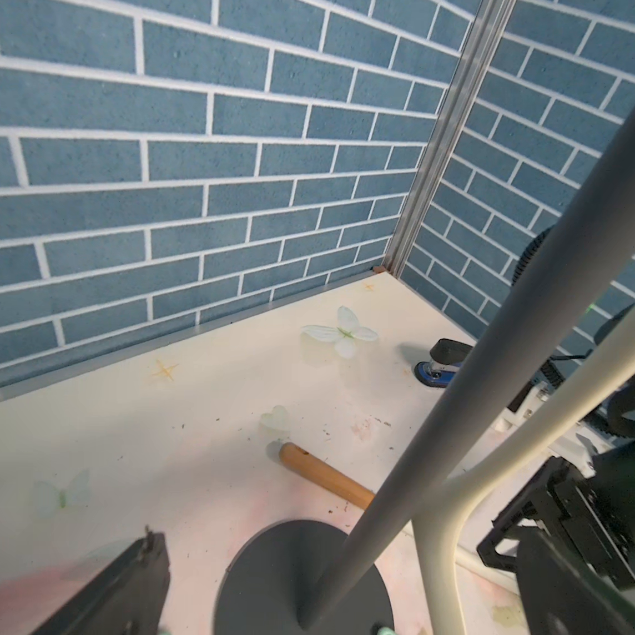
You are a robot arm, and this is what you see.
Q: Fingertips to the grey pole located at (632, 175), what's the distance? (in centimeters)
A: 10.4 centimeters
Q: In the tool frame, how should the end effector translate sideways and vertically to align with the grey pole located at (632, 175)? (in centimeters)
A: right by 6.3 centimeters, up by 8.0 centimeters
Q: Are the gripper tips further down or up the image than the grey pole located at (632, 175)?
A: down
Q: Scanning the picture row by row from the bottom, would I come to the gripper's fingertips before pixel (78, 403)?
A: yes
